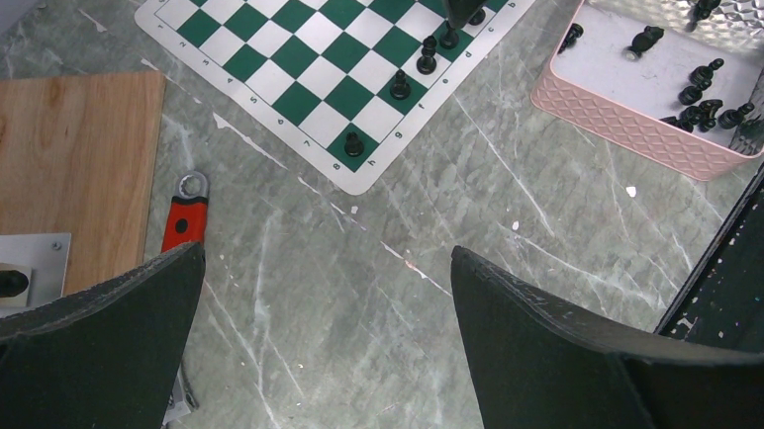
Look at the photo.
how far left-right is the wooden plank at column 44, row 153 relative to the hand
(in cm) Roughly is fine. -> 30 cm to the left.
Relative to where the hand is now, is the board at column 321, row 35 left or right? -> Should be left.
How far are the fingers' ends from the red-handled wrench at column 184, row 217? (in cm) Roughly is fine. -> Estimated at 28 cm.
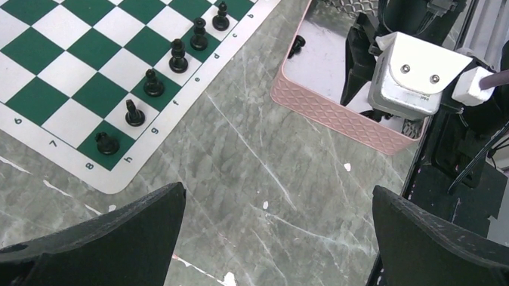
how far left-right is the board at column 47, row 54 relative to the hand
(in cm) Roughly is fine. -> 23 cm to the left.
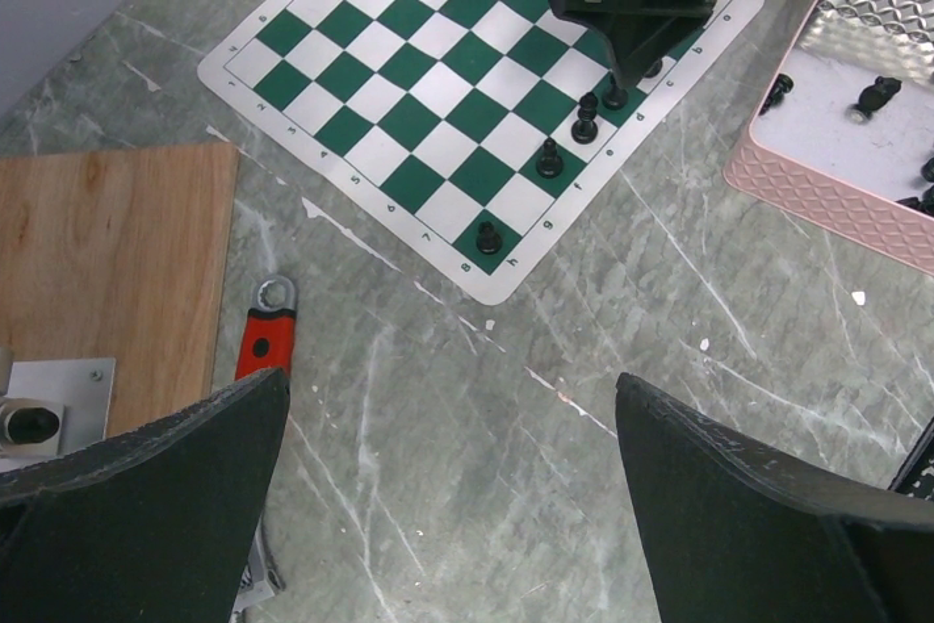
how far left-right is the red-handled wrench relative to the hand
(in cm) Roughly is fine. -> 14 cm to the left.
